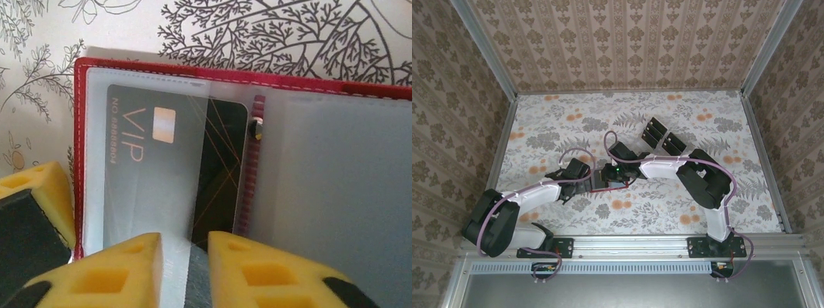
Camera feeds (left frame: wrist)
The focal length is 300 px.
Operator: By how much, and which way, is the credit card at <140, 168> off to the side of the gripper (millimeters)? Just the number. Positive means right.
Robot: -17
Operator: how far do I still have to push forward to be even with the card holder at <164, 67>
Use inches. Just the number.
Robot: 1.4
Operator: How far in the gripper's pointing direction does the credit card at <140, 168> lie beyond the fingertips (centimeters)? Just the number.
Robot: 3.0
